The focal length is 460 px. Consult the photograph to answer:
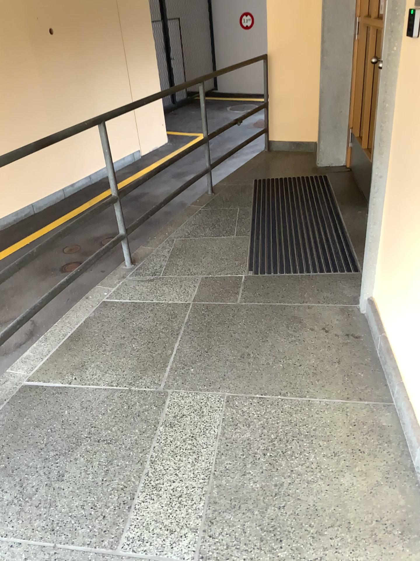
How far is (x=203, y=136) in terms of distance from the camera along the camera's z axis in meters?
3.78

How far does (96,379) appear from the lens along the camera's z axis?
6.88 feet

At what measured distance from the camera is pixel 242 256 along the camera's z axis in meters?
2.99

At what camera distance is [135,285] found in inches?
111

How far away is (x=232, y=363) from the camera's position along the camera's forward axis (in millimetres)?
2105

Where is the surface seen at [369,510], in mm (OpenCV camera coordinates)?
(503, 738, 1448)

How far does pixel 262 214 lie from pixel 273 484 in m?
2.30

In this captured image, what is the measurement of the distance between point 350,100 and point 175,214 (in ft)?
5.74

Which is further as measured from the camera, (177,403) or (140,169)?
(140,169)

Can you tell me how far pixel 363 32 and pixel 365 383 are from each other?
2.86 meters

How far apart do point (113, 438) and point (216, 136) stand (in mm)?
2972

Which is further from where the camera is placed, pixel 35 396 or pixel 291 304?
pixel 291 304

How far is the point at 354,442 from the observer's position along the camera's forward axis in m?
1.66

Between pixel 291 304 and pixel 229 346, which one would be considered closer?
pixel 229 346

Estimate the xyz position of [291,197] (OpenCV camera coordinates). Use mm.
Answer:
(673, -633, 3803)

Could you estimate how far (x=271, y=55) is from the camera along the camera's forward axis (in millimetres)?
4641

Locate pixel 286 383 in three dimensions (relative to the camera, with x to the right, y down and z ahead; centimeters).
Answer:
(33, 46, 196)

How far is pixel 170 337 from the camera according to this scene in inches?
91.4

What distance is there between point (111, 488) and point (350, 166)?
3.57 metres

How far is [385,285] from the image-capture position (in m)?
2.11

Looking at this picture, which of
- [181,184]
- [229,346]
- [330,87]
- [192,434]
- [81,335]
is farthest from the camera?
[330,87]

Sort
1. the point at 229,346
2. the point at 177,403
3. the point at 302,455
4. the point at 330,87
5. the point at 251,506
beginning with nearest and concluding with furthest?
the point at 251,506
the point at 302,455
the point at 177,403
the point at 229,346
the point at 330,87

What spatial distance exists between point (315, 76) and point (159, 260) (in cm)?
267
